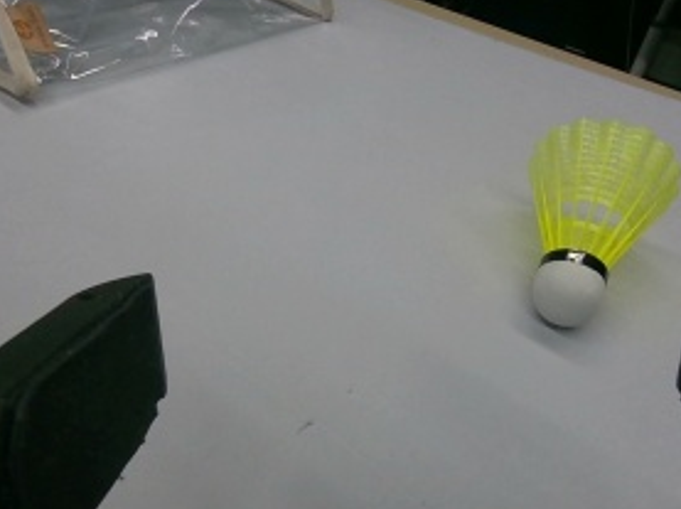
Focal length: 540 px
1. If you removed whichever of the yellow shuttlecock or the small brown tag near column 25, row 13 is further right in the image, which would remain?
The small brown tag
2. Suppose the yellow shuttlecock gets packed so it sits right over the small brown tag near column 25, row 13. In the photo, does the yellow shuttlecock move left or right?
Left
